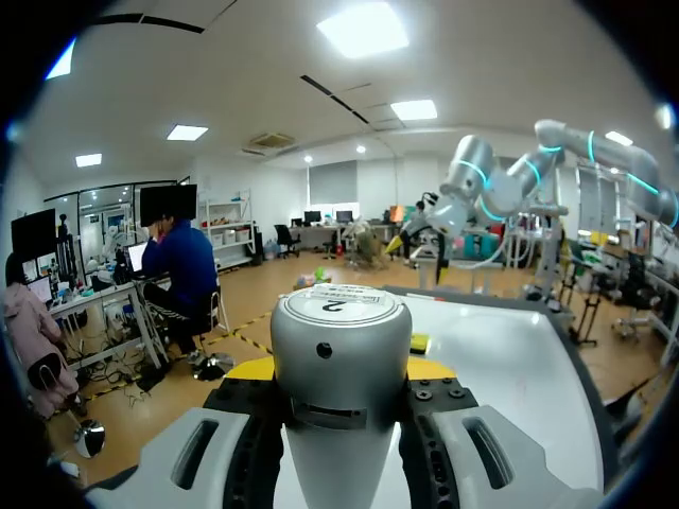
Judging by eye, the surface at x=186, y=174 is three hundred eighty-nine centimetres from the camera.
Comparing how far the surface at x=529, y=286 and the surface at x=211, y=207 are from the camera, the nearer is the surface at x=529, y=286.
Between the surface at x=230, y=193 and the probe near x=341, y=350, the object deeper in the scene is the surface at x=230, y=193.
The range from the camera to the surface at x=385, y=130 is three hundred fifty-five centimetres.
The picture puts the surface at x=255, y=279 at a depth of three hundred seventy-four centimetres.
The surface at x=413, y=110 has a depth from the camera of two hundred sixty-three centimetres.
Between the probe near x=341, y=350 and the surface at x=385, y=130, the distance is four hundred thirty-one centimetres.
